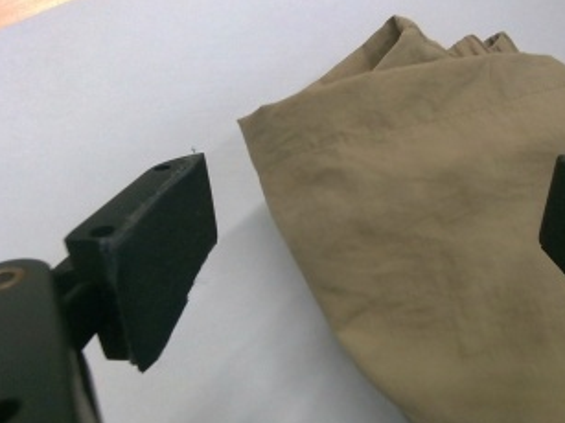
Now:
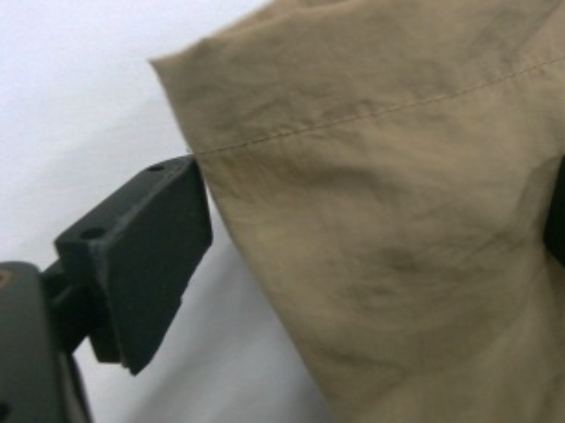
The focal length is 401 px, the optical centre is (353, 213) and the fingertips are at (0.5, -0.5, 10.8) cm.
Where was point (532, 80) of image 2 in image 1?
[460, 120]
